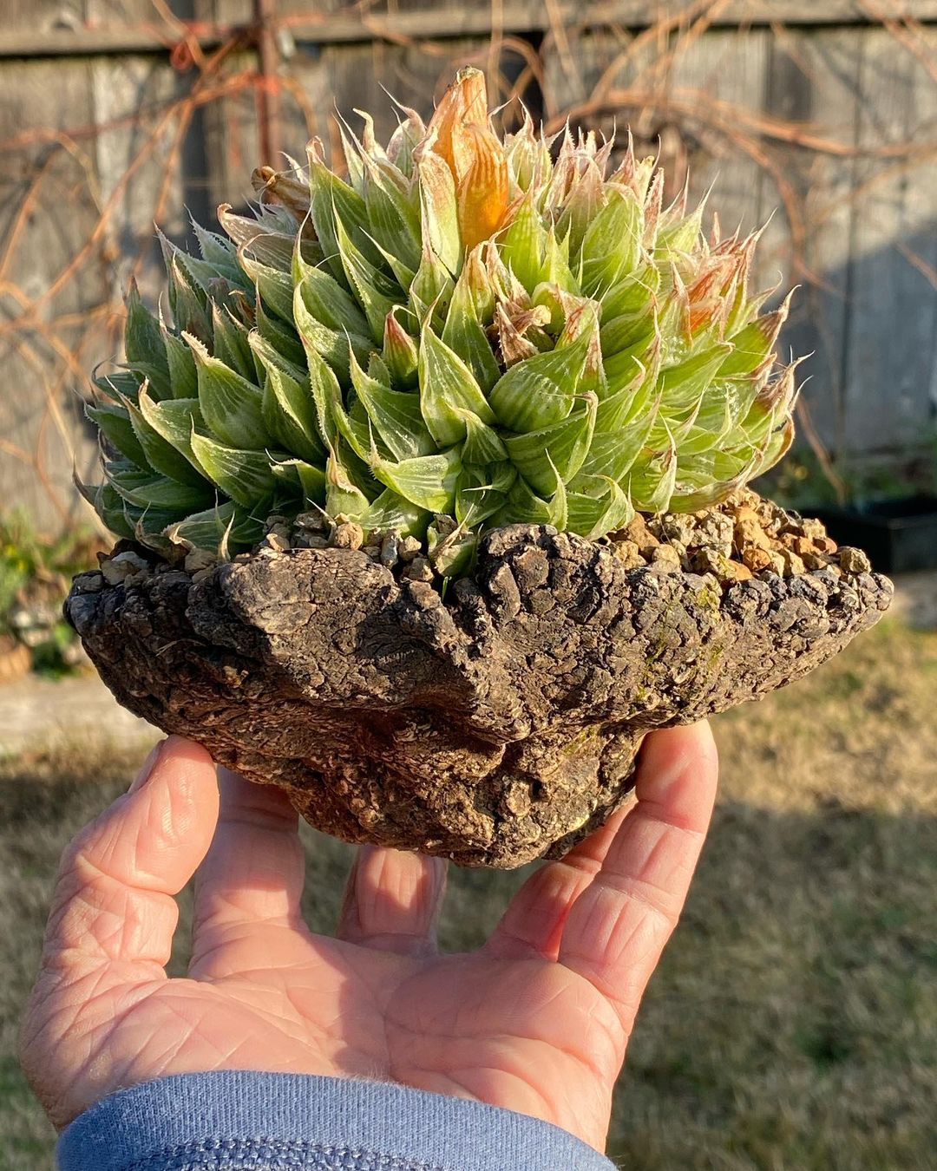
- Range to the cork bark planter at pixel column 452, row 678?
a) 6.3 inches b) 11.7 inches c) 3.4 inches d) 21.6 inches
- b
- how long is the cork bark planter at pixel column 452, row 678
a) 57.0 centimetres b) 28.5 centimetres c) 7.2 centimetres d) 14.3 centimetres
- d
